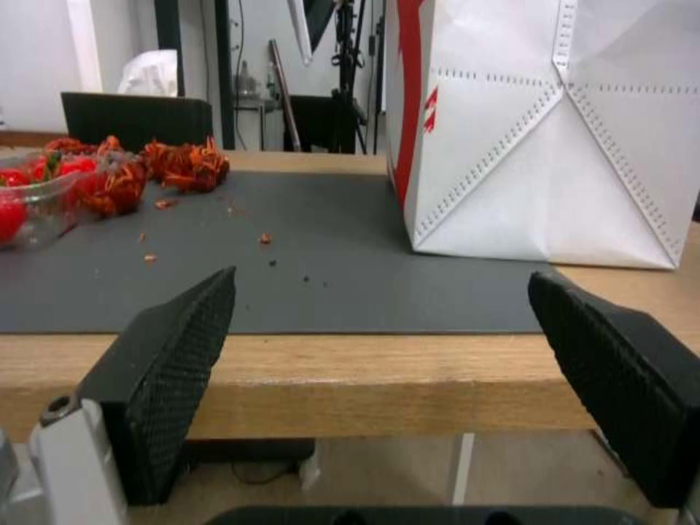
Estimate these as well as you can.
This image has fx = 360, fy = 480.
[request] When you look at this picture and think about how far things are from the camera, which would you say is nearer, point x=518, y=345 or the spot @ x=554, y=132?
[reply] Point x=518, y=345.
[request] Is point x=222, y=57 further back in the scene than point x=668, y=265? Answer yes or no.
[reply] Yes.
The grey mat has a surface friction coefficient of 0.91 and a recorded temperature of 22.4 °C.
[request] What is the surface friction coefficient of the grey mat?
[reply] The grey mat's surface friction coefficient is 0.91.
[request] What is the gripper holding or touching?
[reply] The gripper is not holding anything, as its jaws are open and empty.
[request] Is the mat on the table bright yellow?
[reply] No, the mat is dark grey.
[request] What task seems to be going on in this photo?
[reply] Possibly clearing or sorting items on a table
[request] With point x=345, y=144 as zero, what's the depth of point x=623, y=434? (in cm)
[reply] About -214.4 centimetres.
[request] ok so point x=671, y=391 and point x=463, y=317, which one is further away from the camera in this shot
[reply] Point x=463, y=317.
